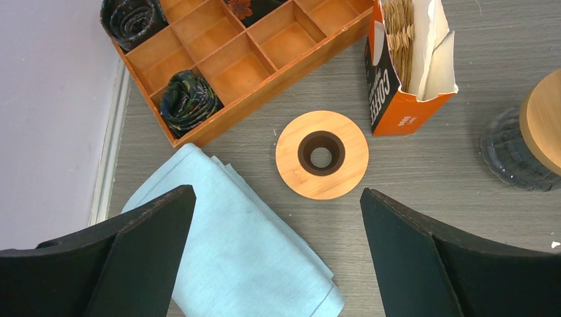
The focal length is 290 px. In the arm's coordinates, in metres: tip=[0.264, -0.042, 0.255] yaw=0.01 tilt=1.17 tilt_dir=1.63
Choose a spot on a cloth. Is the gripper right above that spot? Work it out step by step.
Cloth: pixel (190, 102)
Going straight down, the gripper lands at: (298, 226)
Error right in the image ≈ -0.133 m
Error up in the image ≈ 0.152 m
Image right, in the arm's axes = (cos(yaw), sin(yaw)) = (cos(0.01), sin(0.01)) = (1.000, 0.010)
Image up, in the arm's axes = (-sin(yaw), cos(yaw)) = (-0.010, 1.000)
Move = error right × image right + error up × image up = -0.133 × (1.000, 0.010) + 0.152 × (-0.010, 1.000) = (-0.135, 0.151) m
Target = tip + move = (0.264, -0.042) + (-0.135, 0.151) = (0.129, 0.109) m
Length of the move = √((-0.135)² + 0.151²) = 0.203 m
Lined up (within 0.02 m)? 0.203 ≥ 0.02, so no
